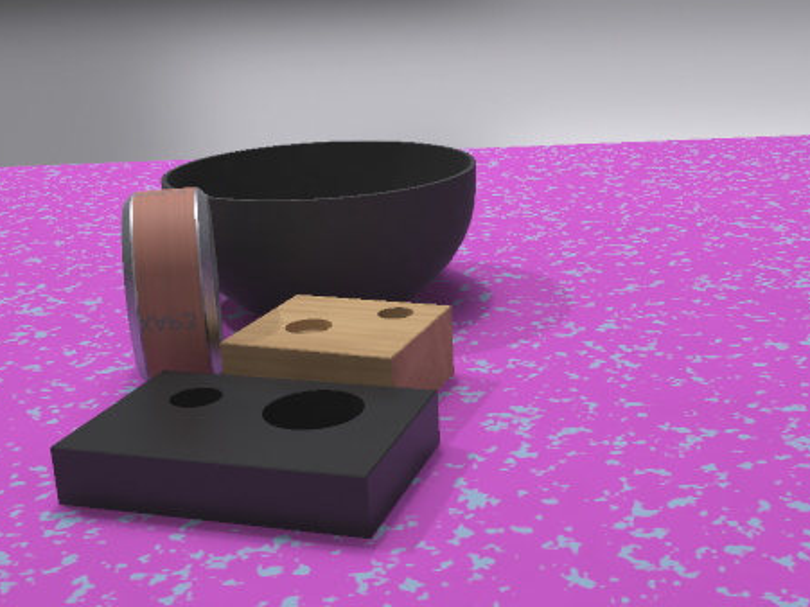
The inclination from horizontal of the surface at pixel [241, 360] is 90 deg.
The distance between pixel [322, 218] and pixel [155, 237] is 91 mm.
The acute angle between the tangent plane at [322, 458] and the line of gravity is 90 deg.
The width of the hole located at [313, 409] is 37 mm.
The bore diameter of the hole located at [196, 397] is 20 mm.
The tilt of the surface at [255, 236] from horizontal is 84 deg.
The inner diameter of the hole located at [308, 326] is 20 mm.
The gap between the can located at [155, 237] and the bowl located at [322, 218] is 8 mm.
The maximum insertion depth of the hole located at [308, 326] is 5 mm.
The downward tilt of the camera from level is 17 deg.
